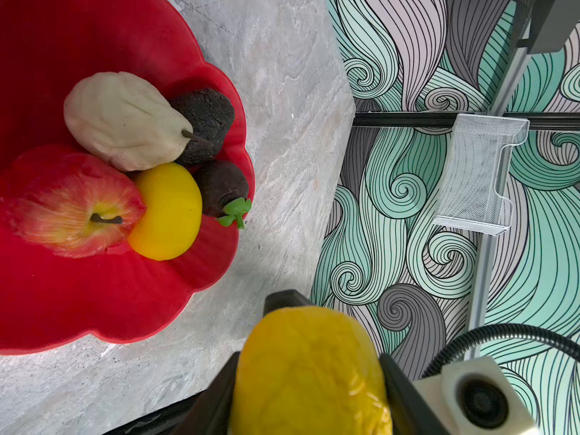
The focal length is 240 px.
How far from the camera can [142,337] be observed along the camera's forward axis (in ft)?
0.72

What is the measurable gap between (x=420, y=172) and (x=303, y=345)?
752mm

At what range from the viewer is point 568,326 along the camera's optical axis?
0.48 meters

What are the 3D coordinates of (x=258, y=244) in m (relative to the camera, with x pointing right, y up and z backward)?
(-0.052, -0.044, -0.427)

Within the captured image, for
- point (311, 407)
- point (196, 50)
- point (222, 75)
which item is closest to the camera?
point (311, 407)

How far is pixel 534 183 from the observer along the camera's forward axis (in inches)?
22.04

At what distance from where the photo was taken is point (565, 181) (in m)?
0.54

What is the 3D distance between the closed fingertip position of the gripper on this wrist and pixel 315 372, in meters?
0.03

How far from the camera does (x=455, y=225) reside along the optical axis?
57.8 cm

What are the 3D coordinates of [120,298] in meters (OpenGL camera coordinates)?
(-0.151, -0.068, -0.230)

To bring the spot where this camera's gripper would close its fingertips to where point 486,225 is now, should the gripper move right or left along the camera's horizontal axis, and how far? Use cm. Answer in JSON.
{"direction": "right", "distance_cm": 45.1}

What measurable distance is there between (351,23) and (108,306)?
25.78 inches

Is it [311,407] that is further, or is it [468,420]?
[468,420]

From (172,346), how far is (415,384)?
0.28 meters

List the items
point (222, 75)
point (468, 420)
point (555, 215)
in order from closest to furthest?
point (468, 420) < point (222, 75) < point (555, 215)

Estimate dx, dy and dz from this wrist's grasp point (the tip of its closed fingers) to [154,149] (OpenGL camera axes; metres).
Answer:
(-0.103, 0.097, -0.088)

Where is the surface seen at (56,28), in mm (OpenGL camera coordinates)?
(-144, 111, -165)

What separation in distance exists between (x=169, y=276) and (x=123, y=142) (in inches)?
5.45

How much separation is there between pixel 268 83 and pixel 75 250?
0.33m

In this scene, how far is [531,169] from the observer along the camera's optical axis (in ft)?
1.86

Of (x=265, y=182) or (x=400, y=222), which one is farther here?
(x=400, y=222)

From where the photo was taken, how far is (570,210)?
0.52m

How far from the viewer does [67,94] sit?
0.19 metres

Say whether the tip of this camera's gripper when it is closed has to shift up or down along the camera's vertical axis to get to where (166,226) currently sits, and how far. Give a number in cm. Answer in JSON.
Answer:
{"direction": "up", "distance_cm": 4.5}

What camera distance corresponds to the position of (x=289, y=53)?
429 millimetres

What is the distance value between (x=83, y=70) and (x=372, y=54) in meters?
0.61
